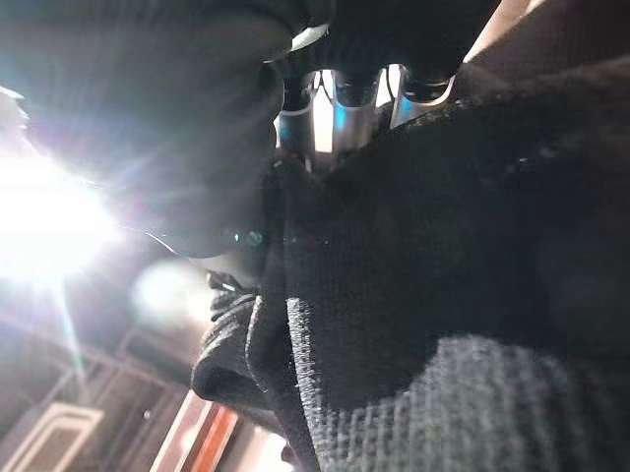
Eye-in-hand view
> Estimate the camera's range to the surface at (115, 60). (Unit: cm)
roughly 4.1 cm
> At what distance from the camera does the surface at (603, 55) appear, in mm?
roughly 89 mm
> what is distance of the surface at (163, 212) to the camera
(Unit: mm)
roughly 70 mm
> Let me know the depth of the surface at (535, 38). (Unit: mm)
roughly 113 mm
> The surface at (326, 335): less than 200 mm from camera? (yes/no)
yes
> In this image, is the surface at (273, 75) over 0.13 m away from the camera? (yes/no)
no
